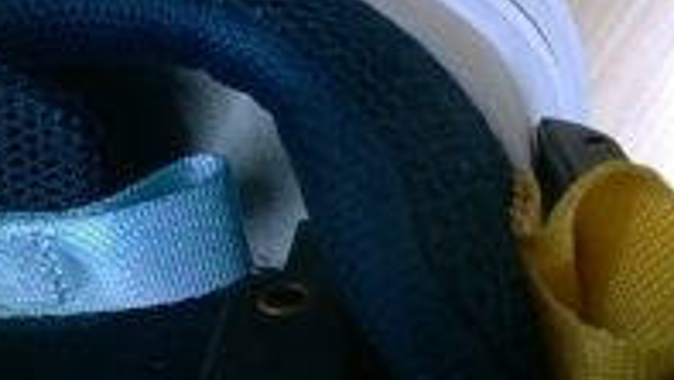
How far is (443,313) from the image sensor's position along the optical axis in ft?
0.23

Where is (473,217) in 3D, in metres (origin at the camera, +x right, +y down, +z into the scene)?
(0.014, 0.003, 0.075)

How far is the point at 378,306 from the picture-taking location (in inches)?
2.86

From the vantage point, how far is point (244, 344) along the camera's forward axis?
0.07m

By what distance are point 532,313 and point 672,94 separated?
0.22 m

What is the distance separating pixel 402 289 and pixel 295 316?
11 mm

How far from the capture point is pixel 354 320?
0.08 meters

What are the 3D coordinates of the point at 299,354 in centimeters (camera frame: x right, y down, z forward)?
(-0.3, 1.5, 6.9)

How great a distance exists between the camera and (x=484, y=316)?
0.07 meters

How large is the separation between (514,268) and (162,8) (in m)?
0.04

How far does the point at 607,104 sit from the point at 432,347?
0.704ft

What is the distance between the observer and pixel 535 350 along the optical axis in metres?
0.07

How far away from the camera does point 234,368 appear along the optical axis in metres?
0.07

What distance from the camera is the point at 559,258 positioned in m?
0.07

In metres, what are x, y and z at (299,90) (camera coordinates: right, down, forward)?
(-0.004, -0.010, 0.077)

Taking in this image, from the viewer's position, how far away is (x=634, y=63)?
25.5 centimetres
